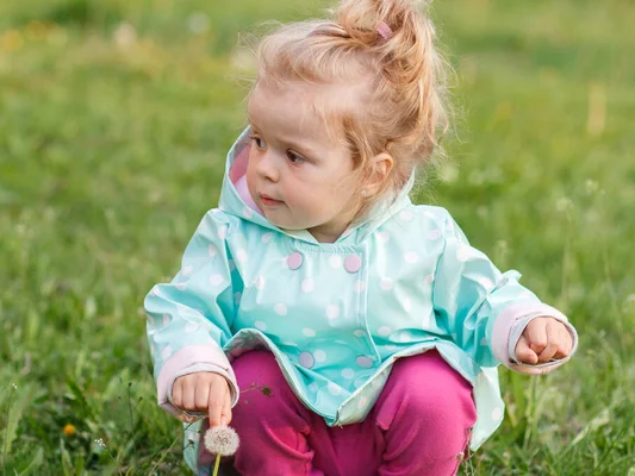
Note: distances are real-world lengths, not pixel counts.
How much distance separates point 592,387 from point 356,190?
1102 mm

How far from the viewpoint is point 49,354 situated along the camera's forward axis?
9.83ft

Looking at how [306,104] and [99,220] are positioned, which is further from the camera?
[99,220]

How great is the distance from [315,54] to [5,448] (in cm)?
108

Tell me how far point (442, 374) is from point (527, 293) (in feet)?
0.79

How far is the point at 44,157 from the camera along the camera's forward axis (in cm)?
499

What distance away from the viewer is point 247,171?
2199mm

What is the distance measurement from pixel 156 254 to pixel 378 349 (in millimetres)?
1996

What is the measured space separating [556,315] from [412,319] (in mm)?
295

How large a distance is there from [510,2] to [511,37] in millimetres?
2243

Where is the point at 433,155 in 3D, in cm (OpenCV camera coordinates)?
(25, -18, 231)

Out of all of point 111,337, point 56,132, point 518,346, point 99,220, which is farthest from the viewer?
point 56,132

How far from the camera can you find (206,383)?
192 cm

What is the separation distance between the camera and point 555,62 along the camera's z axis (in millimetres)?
10103

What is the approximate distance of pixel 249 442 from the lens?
6.93 ft

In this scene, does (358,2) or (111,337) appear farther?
(111,337)

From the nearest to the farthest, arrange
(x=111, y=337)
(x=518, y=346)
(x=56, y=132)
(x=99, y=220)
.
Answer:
(x=518, y=346), (x=111, y=337), (x=99, y=220), (x=56, y=132)

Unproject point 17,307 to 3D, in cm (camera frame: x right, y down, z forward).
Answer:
(-95, 22, 338)

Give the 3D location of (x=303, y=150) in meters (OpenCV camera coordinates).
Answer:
(-0.03, -0.17, 2.09)

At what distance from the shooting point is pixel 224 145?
5.61 m

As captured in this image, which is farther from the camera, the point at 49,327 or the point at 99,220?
the point at 99,220

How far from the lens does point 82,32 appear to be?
8727 mm

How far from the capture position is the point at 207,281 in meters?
2.16
